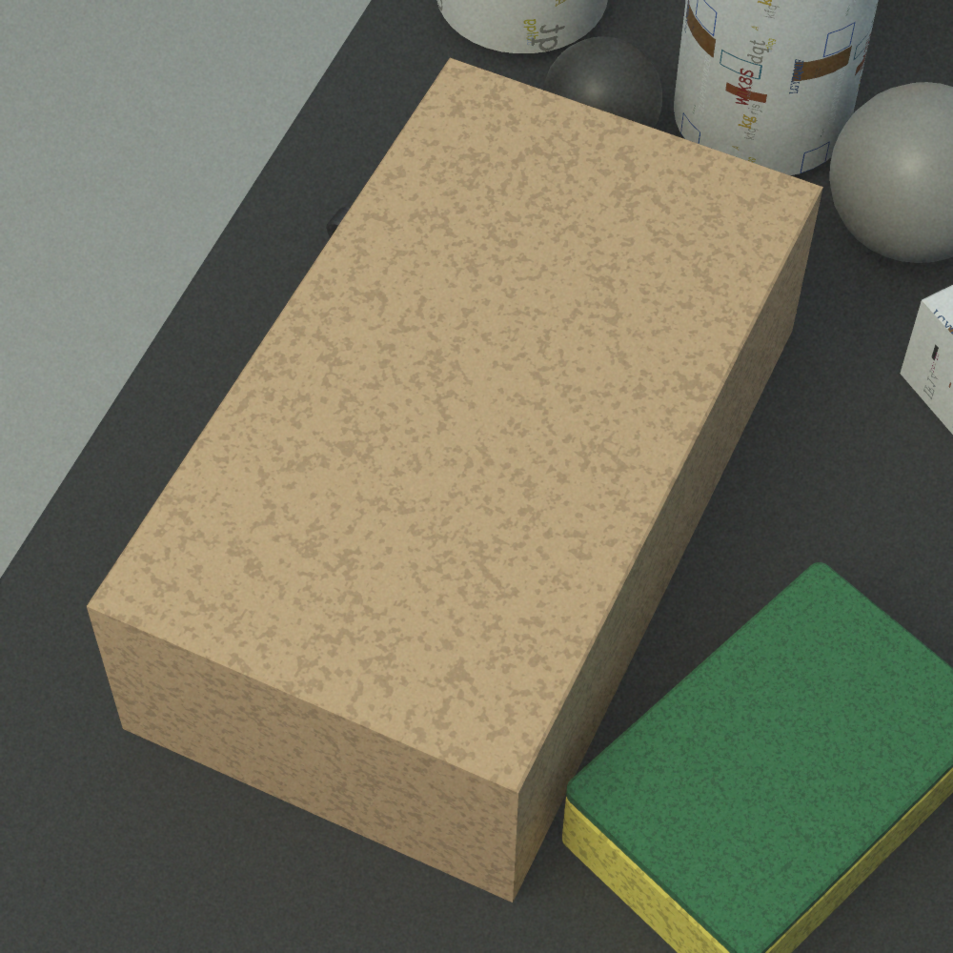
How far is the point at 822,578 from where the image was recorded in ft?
1.894

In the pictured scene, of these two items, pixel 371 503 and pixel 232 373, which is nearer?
pixel 371 503

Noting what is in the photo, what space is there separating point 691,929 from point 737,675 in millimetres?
69

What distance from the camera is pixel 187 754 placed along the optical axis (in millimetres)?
582

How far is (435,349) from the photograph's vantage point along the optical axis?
57.6cm

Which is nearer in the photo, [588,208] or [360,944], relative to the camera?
[360,944]

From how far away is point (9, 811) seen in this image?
1.888 ft

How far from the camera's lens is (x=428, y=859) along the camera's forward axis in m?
0.563

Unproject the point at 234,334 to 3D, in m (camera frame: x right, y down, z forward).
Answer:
(-0.077, -0.045, 0.666)

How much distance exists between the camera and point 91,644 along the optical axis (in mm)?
604

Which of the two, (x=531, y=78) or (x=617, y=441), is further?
(x=531, y=78)

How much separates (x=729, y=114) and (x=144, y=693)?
10.63 inches

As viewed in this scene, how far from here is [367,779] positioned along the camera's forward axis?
538mm

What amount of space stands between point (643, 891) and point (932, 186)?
238mm

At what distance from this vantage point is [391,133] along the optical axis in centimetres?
71.4

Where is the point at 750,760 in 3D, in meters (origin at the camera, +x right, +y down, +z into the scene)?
(0.071, 0.074, 0.547)

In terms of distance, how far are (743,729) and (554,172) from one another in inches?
6.79
